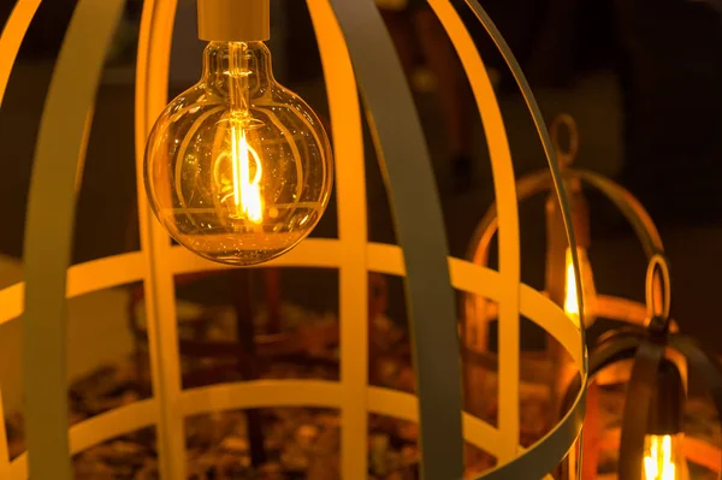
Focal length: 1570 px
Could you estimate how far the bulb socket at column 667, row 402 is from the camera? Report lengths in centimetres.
The bulb socket at column 667, row 402 sits about 193.1 cm away.
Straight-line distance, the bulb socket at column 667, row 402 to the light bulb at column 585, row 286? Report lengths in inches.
Estimated: 21.6 in.
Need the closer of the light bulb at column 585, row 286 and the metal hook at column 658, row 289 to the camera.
The nearer one is the metal hook.
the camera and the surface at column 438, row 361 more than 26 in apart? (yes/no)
yes
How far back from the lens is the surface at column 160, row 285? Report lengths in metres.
The camera is 2.128 m from the surface at column 160, row 285.
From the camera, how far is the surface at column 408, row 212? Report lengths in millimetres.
Maybe 1445 mm.
